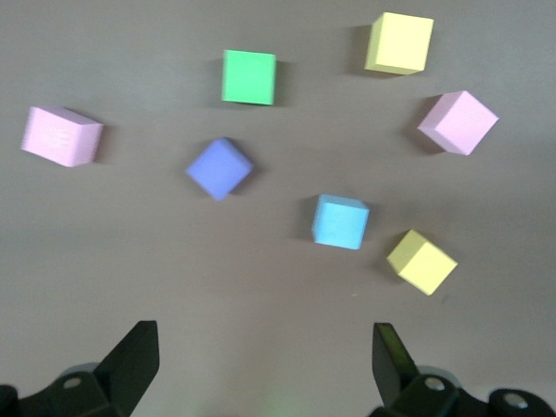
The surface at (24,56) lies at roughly 51.4 centimeters from the camera.
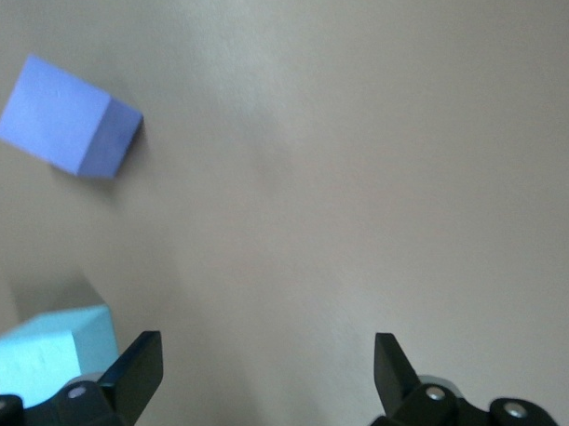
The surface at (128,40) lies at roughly 30.2 centimeters from the camera.
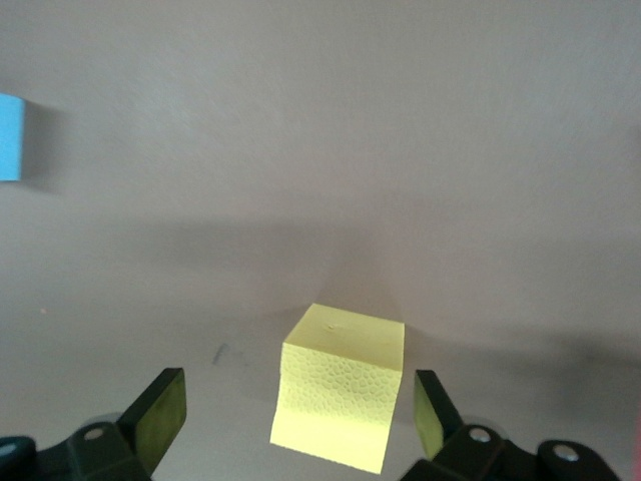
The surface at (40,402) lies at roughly 32.2 centimeters from the camera.
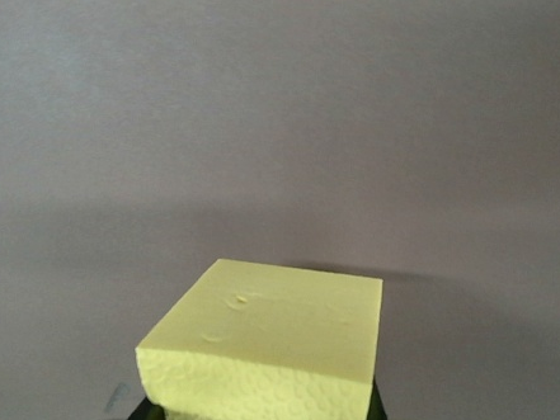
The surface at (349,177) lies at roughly 20.9 centimeters from the camera.
